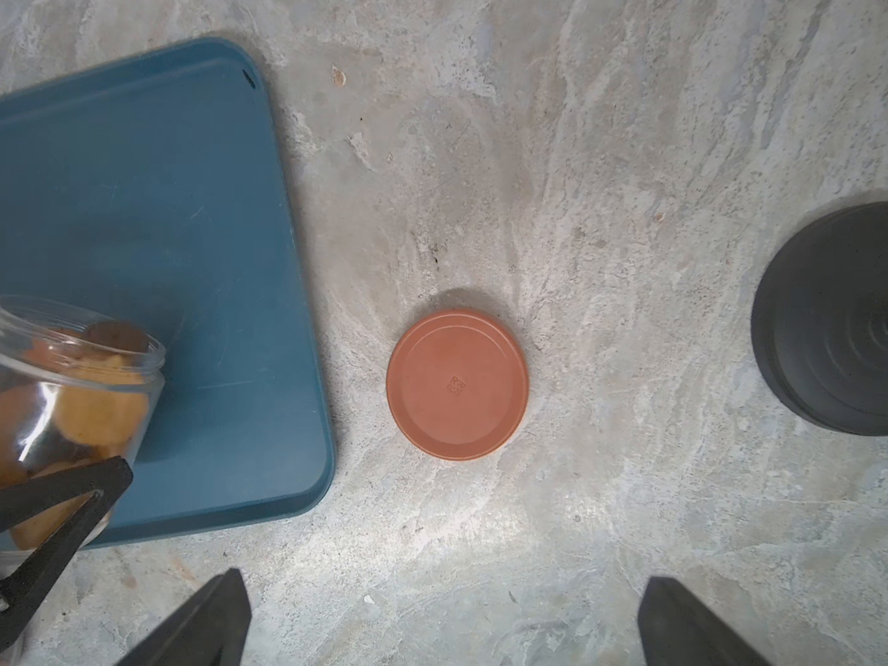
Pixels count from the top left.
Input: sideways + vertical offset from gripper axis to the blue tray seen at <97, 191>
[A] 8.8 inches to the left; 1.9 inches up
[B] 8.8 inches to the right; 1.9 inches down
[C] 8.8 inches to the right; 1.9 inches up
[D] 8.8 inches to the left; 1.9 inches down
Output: [A]
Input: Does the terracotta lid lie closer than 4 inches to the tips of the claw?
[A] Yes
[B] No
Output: [B]
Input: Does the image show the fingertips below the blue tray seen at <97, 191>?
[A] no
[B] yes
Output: [B]
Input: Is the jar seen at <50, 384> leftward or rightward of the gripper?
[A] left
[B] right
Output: [A]
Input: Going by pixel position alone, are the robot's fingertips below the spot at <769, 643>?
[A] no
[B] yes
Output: [A]
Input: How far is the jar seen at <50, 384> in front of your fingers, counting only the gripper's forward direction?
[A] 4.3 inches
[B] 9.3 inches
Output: [A]
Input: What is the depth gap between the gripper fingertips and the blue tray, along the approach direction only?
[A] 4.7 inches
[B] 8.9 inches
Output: [B]
